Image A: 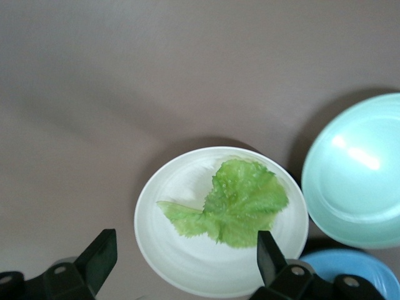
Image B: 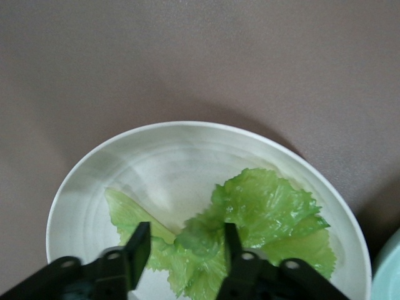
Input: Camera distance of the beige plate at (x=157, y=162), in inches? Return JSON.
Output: {"answer_in": 6.8}
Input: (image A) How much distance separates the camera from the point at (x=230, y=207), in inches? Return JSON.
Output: {"answer_in": 12.6}
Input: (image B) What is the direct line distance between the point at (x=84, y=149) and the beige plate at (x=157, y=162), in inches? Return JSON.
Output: {"answer_in": 2.6}
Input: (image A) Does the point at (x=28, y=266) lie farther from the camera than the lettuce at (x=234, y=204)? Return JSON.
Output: {"answer": true}
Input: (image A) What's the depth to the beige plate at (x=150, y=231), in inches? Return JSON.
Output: {"answer_in": 13.1}
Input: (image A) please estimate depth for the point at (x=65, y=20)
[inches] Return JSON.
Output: {"answer_in": 11.2}
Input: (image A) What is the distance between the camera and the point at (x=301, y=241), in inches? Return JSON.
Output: {"answer_in": 12.0}
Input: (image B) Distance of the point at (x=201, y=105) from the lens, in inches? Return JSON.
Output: {"answer_in": 6.7}
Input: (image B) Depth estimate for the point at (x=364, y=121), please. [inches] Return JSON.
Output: {"answer_in": 6.1}
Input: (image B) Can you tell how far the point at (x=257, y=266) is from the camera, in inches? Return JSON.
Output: {"answer_in": 4.3}
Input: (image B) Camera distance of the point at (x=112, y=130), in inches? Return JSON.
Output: {"answer_in": 7.3}
